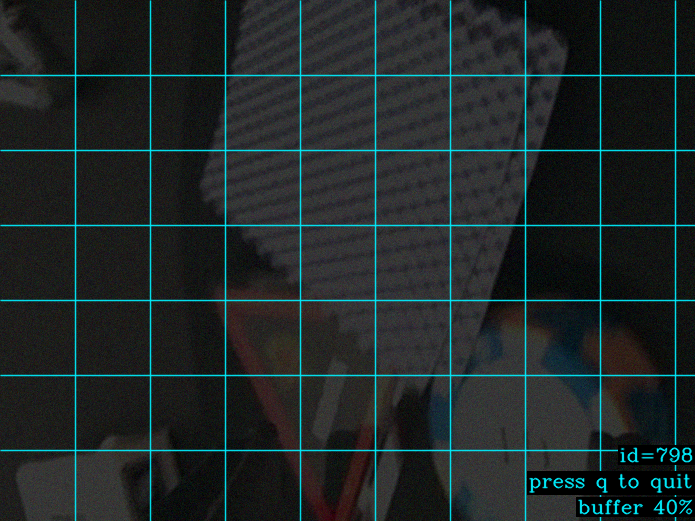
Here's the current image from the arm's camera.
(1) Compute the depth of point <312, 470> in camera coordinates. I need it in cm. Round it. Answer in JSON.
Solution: {"value_cm": 20}
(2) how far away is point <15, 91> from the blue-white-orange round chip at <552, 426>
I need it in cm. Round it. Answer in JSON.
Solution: {"value_cm": 20}
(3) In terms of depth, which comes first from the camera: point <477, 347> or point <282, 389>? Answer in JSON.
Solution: {"value": "point <477, 347>"}
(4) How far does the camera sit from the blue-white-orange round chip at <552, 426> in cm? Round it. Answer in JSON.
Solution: {"value_cm": 14}
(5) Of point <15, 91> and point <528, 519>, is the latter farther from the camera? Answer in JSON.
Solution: {"value": false}
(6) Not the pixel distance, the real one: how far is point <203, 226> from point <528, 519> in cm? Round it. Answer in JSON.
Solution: {"value_cm": 11}
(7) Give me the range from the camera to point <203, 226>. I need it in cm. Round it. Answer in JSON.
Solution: {"value_cm": 23}
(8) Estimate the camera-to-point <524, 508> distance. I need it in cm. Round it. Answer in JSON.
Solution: {"value_cm": 15}
